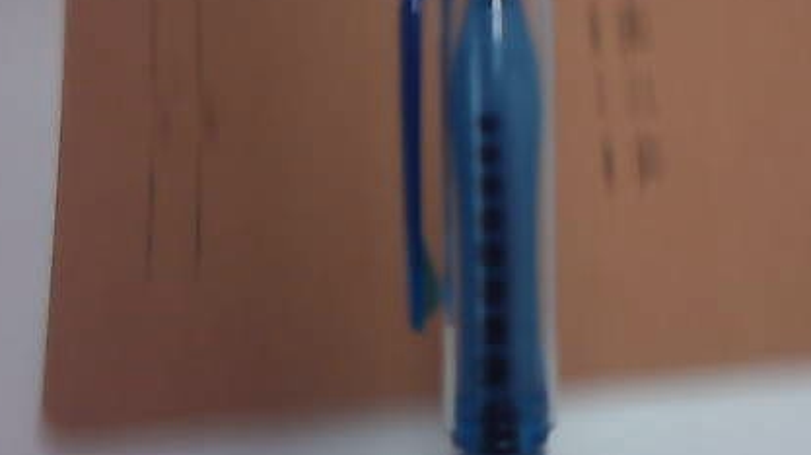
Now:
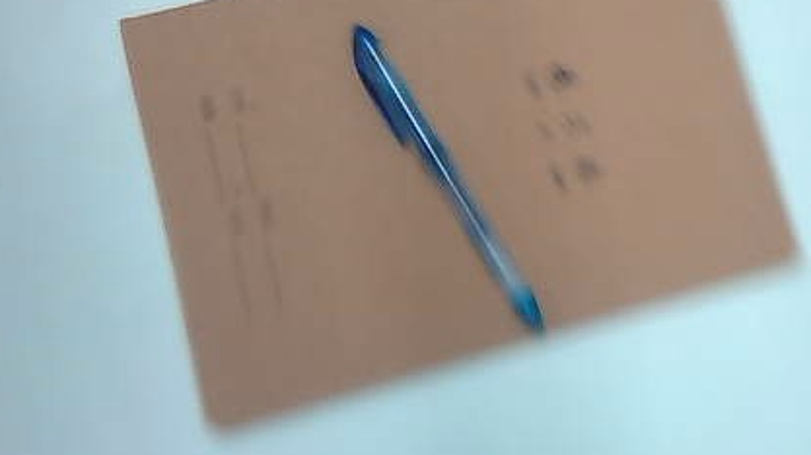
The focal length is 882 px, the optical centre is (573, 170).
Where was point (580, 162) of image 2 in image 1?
[639, 151]
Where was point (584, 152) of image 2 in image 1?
[645, 138]
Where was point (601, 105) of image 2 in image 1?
[679, 86]
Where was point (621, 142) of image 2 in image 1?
[695, 138]
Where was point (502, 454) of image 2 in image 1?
out of view
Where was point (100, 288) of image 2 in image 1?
out of view
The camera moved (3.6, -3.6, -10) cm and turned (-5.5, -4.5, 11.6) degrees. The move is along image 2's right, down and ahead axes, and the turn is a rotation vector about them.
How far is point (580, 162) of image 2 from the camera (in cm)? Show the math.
In image 1: (639, 151)
Lens distortion: small
Without the rotation = (639, 151) rotated by (5.5, 4.5, -11.6) degrees = (696, 46)
Disparity in x = 696 - 580 = 116 px
Pixels from centre = 696 - 573 = 123 px
Depth = (focal length × move right - pixels from centre × move ahead) / disparity = (882 × 3.6 - 123 × (-10)) / 116 = (3175.2 - (-1230)) / 116 = 4405.2 / 116 = 38.0 cm
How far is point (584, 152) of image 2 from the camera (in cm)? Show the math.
In image 1: (645, 138)
Lens distortion: small
Without the rotation = (645, 138) rotated by (5.5, 4.5, -11.6) degrees = (699, 31)
Disparity in y = 31 - 152 = -121 px
Pixels from centre = 31 - 170 = -139 px
Depth = (focal length × move down - pixels from centre × move ahead) / disparity = (882 × (-3.6) - (-139) × (-10)) / (-121) = (-3175.2 - 1390) / (-121) = -4565.2 / (-121) = 37.7 cm
